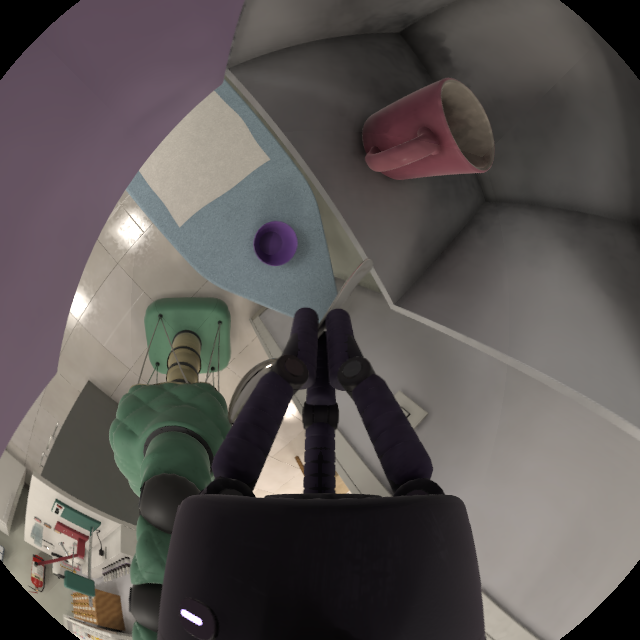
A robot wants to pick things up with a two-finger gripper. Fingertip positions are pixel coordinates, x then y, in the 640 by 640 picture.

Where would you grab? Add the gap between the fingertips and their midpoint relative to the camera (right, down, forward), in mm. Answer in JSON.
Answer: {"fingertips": [[418, 81], [439, 180]], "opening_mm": 90, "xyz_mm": [85, -148, 130]}

